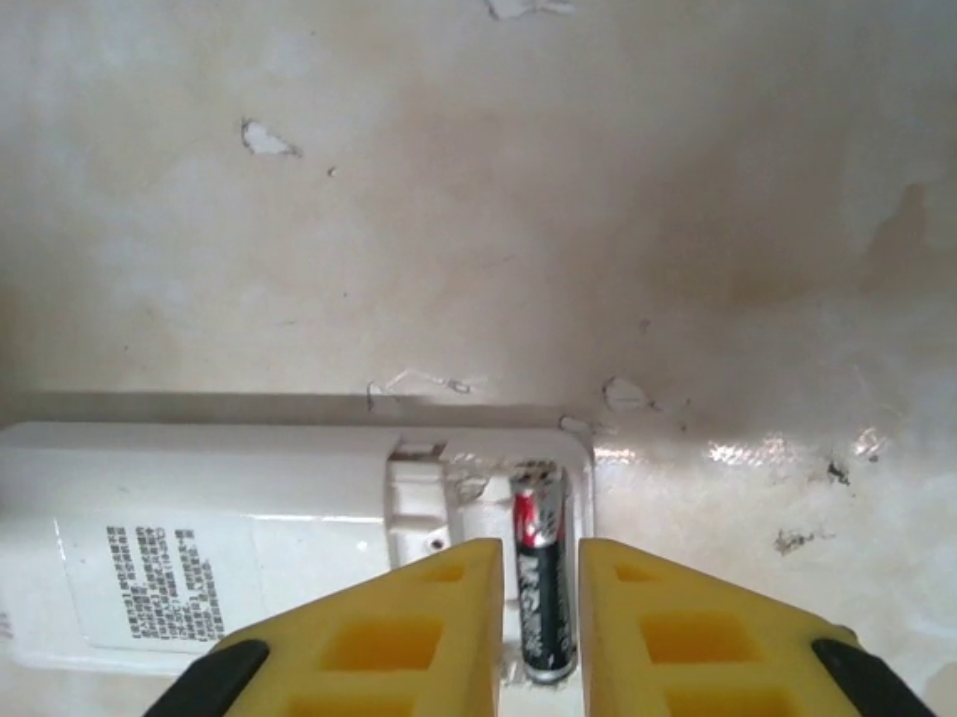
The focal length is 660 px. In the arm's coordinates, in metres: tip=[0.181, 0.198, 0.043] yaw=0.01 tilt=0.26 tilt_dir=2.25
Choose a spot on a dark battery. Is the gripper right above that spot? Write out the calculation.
Dark battery: pixel (537, 506)
Where the gripper would land: (564, 481)
Gap right in the image ~ -0.005 m
Gap up in the image ~ -0.003 m
Image right, in the arm's axes = (cos(yaw), sin(yaw)) = (cos(0.01), sin(0.01)) = (1.000, 0.010)
Image up, in the arm's axes = (-sin(yaw), cos(yaw)) = (-0.010, 1.000)
Move = gap right * image right + gap up * image up = -0.005 * (1.000, 0.010) + (-0.003) * (-0.010, 1.000) = (-0.005, -0.003) m
Goal = tip + move = (0.181, 0.198) + (-0.005, -0.003) = (0.176, 0.195) m
Distance to move = sqrt((-0.005)**2 + (-0.003)**2) = 0.006 m
Lined up (within 0.02 m)? 0.006 < 0.02, so yes
